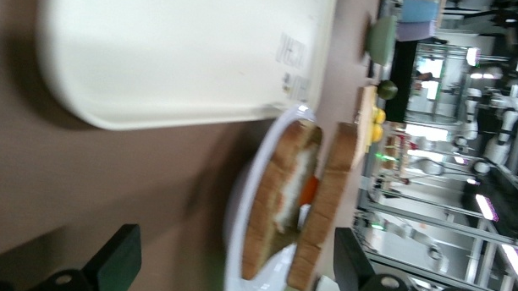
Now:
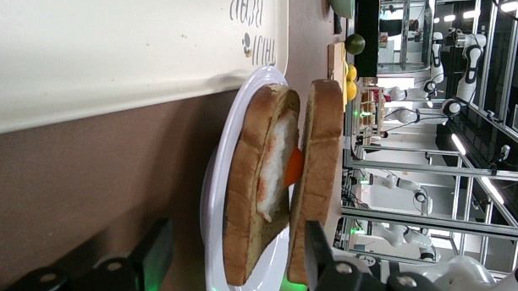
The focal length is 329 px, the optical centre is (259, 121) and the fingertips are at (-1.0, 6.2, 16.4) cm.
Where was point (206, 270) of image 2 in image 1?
[226, 261]
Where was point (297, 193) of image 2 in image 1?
[307, 212]
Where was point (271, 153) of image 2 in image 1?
[292, 175]
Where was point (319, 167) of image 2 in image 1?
[328, 192]
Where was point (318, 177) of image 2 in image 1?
[326, 201]
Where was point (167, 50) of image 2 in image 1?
[228, 83]
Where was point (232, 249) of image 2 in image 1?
[248, 249]
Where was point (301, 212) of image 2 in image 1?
[308, 227]
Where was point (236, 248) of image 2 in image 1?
[251, 248]
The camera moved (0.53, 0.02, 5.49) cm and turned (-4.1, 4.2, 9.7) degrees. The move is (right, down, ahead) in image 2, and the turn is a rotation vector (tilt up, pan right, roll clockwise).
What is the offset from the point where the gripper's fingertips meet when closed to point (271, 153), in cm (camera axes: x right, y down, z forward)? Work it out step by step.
Same point in image 1: (292, 175)
Lens distortion: small
With the camera's turn undone = (292, 175) rotated by (4.1, -4.2, -9.7) degrees = (274, 147)
Disparity in y = 147 - 153 = -6 px, too small to triangulate
Depth ≈ 23.5 cm
Right of the camera = (x - centre x) · depth / focal length = (271 - 259) · 23.5 / 329 = 0.9 cm
Down from the camera = (y - centre y) · depth / focal length = (153 - 121) · 23.5 / 329 = 2.3 cm
Offset = (right, down, depth) - fingertips = (0.9, 2.3, 23.5) - (-1.0, 6.2, 16.4) = (1.9, -3.9, 7.1) cm
Is that point where the fingertips would close? no
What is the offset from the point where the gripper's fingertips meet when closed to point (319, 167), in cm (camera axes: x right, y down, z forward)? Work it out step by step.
Same point in image 1: (328, 192)
Lens distortion: small, but there's too little parallax to triangulate reliably
Depth ≈ 22.1 cm
Right of the camera = (x - centre x) · depth / focal length = (319 - 259) · 22.1 / 329 = 4.0 cm
Down from the camera = (y - centre y) · depth / focal length = (167 - 121) · 22.1 / 329 = 3.1 cm
Offset = (right, down, depth) - fingertips = (4.0, 3.1, 22.1) - (-1.0, 6.2, 16.4) = (5.0, -3.1, 5.7) cm
Is that point where the fingertips would close? no
